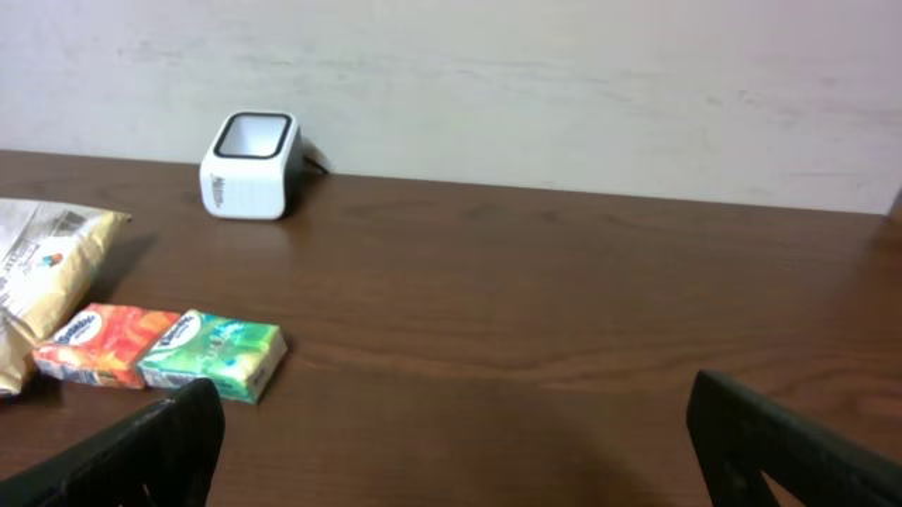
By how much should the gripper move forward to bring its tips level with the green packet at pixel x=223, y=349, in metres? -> 0.162 metres
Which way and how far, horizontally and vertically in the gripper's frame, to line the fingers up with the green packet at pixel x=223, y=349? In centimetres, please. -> 14.2 centimetres to the left and 10.4 centimetres down
